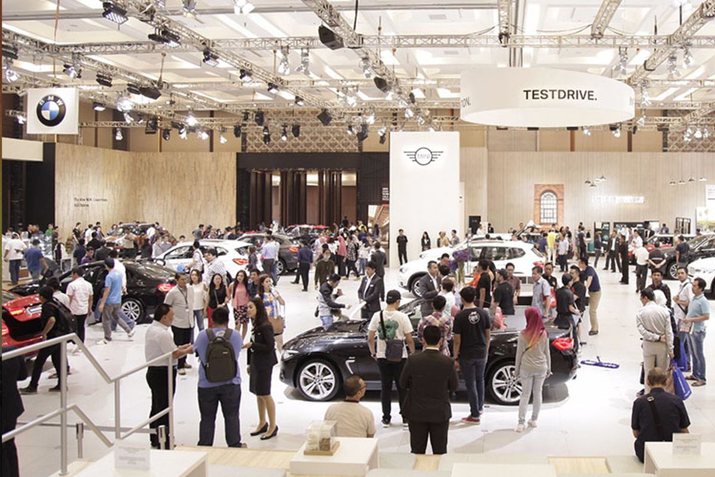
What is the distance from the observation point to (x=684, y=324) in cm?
873

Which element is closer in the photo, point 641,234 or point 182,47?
point 182,47

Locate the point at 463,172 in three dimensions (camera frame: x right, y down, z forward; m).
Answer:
(4.49, -2.78, 31.97)

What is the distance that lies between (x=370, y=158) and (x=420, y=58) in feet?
34.7

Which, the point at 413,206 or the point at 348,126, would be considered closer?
the point at 413,206

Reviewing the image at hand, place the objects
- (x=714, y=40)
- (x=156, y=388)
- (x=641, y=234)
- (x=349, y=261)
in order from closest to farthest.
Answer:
(x=156, y=388), (x=714, y=40), (x=349, y=261), (x=641, y=234)

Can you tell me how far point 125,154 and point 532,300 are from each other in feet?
88.4

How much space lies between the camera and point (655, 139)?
33.9 m

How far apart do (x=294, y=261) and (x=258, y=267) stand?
4308 millimetres

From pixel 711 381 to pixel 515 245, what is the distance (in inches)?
339

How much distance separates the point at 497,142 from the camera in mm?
34094

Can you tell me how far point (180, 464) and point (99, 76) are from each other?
1797cm

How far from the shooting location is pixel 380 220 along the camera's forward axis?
31.5 m

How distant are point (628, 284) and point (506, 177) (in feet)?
44.1

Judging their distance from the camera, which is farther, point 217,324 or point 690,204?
point 690,204

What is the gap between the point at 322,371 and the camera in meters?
8.22

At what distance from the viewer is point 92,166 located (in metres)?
31.5

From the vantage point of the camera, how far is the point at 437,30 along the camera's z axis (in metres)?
18.9

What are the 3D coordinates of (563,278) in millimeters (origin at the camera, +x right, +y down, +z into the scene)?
(2766, 539, 10148)

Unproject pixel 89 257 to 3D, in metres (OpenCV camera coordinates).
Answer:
(-6.00, 0.43, 16.97)

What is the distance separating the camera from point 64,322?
28.5 feet

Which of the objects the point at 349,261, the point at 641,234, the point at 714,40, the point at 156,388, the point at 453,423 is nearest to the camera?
the point at 156,388

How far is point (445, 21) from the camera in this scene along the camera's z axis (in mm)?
18219
